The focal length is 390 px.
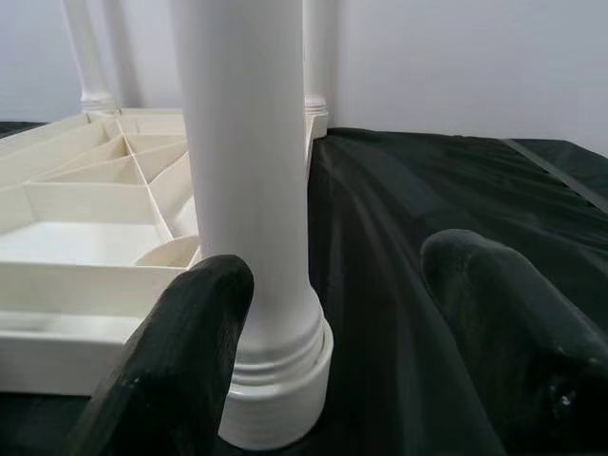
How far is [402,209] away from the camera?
0.367 m

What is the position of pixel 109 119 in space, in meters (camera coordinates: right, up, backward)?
(-0.282, 0.150, -0.552)

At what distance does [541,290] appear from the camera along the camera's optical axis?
0.066m

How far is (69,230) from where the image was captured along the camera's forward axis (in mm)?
306

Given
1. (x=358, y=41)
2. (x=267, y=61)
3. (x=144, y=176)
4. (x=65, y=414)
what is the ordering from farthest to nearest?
(x=358, y=41)
(x=144, y=176)
(x=65, y=414)
(x=267, y=61)

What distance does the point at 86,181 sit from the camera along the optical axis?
0.342 m

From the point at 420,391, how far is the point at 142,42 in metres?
0.644

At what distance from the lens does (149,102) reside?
641 mm

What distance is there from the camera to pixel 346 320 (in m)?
0.218

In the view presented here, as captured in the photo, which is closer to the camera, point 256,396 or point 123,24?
point 256,396

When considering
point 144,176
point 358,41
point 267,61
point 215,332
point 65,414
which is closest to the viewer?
point 215,332

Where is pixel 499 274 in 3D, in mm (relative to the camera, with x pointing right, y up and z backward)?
(37, -10, -72)

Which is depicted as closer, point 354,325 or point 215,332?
point 215,332

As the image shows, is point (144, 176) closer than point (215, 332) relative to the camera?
No

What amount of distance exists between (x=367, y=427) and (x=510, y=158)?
1.517ft

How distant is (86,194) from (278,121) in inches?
10.26

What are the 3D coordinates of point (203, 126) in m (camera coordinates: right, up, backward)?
(-0.030, 0.029, -0.115)

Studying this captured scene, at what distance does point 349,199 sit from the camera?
1.253 feet

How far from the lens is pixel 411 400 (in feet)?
0.561

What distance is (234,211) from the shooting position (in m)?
0.121

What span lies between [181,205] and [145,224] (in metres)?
0.042

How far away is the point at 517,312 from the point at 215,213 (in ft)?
0.294

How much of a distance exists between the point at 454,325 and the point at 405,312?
0.479 ft
